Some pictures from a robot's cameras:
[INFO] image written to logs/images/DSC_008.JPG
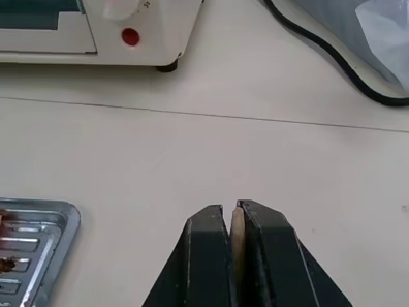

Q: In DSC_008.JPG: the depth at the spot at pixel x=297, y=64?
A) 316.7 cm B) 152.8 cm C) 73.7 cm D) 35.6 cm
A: D
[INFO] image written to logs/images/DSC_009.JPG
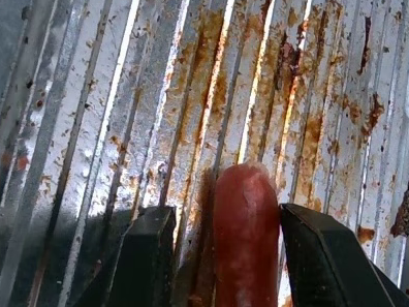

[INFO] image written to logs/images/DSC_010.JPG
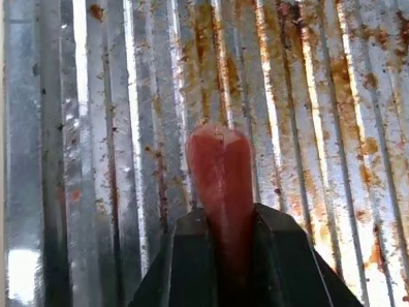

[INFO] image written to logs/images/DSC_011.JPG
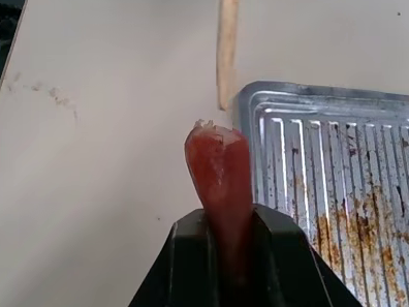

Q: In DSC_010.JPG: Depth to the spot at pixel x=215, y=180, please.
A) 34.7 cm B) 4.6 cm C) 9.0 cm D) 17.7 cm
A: C
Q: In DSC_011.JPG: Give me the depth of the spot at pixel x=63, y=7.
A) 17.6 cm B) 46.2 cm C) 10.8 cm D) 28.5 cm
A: D
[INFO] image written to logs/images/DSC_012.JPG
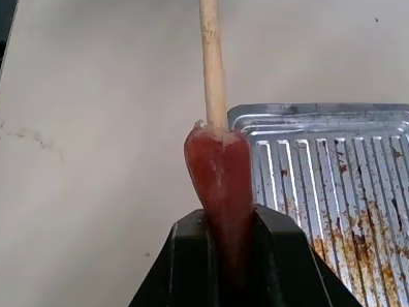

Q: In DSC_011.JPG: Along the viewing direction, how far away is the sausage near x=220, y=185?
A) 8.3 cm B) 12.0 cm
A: A
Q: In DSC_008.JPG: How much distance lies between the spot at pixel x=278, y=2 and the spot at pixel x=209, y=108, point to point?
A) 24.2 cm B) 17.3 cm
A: B
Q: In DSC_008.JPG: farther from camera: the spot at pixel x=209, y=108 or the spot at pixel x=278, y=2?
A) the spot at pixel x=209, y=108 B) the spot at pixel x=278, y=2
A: B
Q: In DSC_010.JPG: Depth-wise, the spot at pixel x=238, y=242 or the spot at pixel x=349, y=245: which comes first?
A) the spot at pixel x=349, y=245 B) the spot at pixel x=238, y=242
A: B
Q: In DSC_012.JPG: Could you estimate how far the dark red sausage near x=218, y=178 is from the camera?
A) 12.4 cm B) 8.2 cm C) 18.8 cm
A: B
